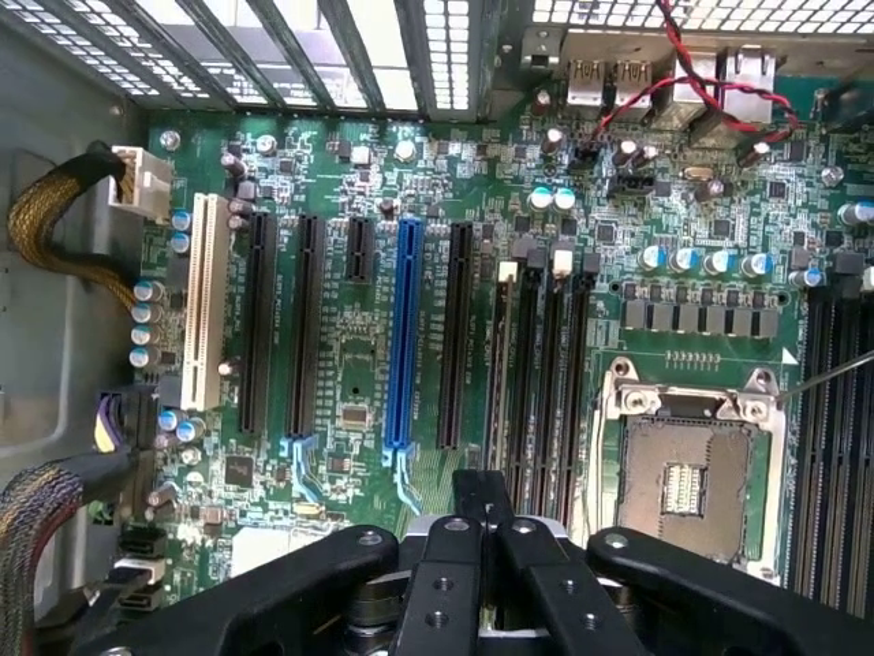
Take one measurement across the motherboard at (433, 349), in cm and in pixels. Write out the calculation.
True size ≈ 27.4 cm
Edges: (131, 358), (807, 340)
Size in the image = √((807 - 131)² + (358 - 340)²) = 676 px
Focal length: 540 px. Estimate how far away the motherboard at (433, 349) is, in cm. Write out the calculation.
Distance = focal length × true size / size in the image = 540 × 27.4 / 676 = 21.9 cm
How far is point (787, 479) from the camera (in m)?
0.214
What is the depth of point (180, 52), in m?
0.177
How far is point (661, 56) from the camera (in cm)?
19.2
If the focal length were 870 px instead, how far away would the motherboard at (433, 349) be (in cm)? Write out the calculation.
Distance = focal length × true size / size in the image = 870 × 27.4 / 676 = 35.3 cm
